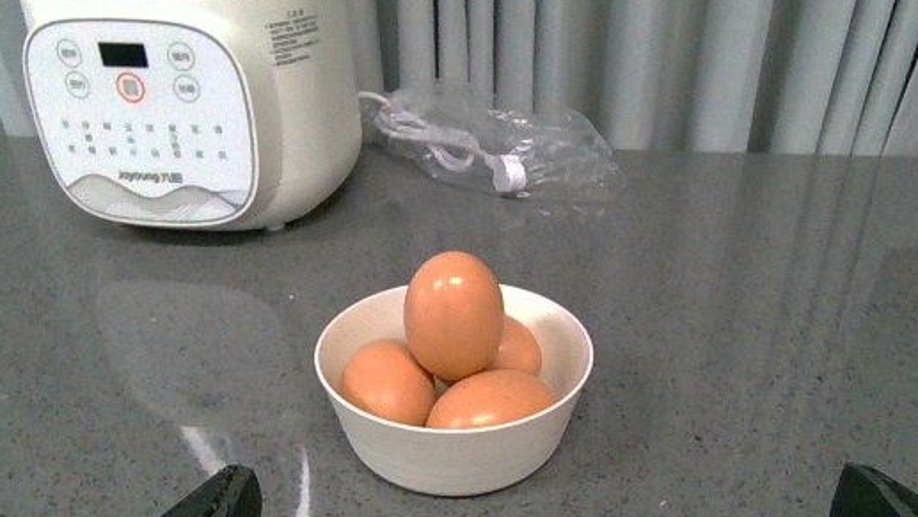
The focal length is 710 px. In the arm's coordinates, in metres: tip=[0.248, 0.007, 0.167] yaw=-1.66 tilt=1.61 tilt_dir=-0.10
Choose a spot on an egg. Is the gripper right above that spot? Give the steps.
Egg: pixel (453, 317)
Where the gripper would land: below the picture
Offset right in the picture ~ -0.017 m
Offset up in the picture ~ 0.178 m
Picture right, in the arm's axes = (cos(yaw), sin(yaw)) = (cos(-1.66), sin(-1.66)) = (-0.089, -0.996)
Picture up, in the arm's axes = (-sin(yaw), cos(yaw)) = (0.996, -0.089)
Move = offset right * picture right + offset up * picture up = -0.017 * (-0.089, -0.996) + 0.178 * (0.996, -0.089) = (0.179, 0.001) m
Goal = tip + move = (0.248, 0.007) + (0.179, 0.001) = (0.427, 0.008) m
Distance to move = sqrt(0.179**2 + 0.001**2) = 0.179 m
Lined up (within 0.02 m)? 0.179 >= 0.02, so no
